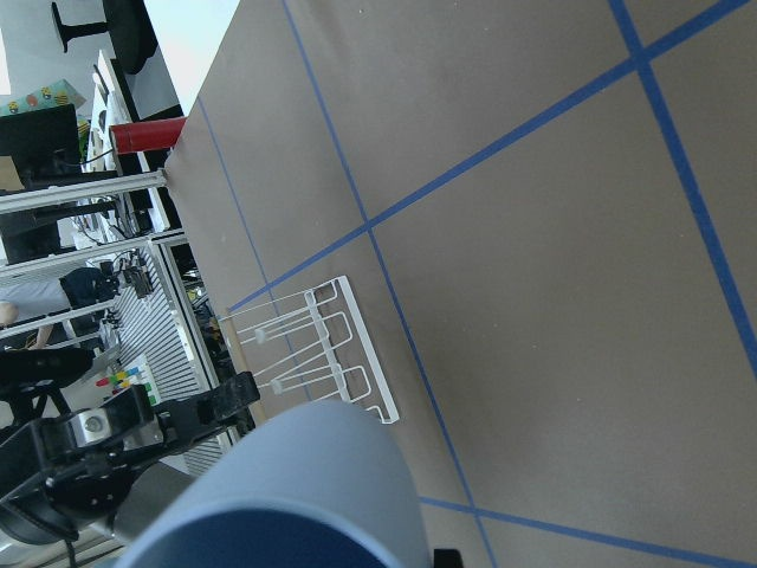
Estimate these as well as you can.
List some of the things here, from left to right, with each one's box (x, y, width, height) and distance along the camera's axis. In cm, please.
1. red cylinder: [110, 117, 76, 38], 127.5 cm
2. white dish rack: [219, 276, 180, 148], 92.2 cm

